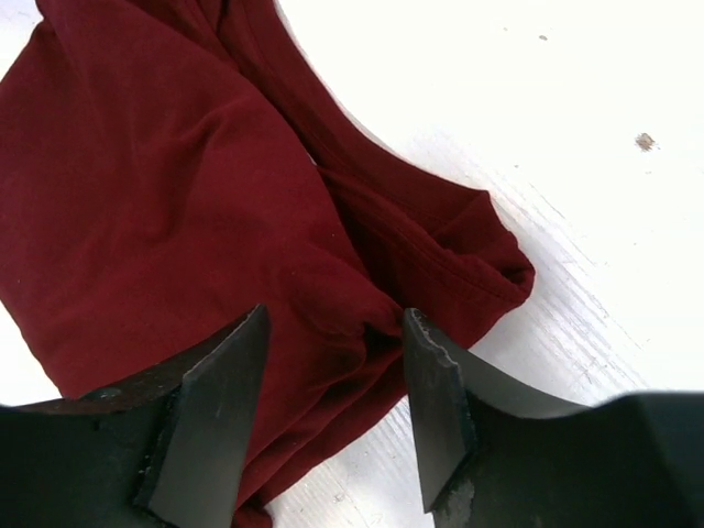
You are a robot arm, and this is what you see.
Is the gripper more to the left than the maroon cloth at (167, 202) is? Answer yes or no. no
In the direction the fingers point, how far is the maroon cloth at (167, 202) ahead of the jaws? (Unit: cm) 6.4
